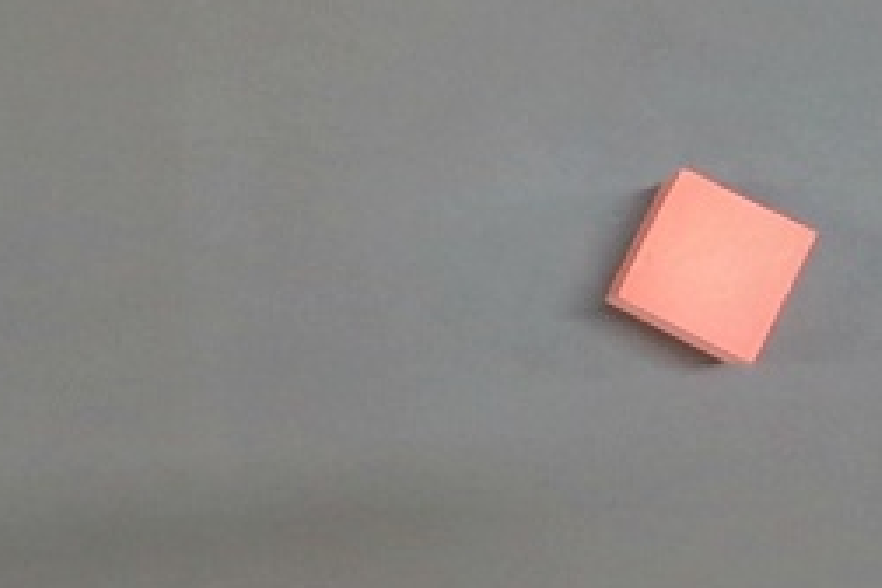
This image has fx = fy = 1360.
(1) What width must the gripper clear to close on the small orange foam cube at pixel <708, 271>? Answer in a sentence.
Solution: In reality, the small orange foam cube at pixel <708, 271> is 6.5 cm wide.
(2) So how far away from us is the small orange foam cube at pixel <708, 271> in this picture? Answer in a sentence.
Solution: Measured from the camera, the small orange foam cube at pixel <708, 271> is 55.2 cm away.
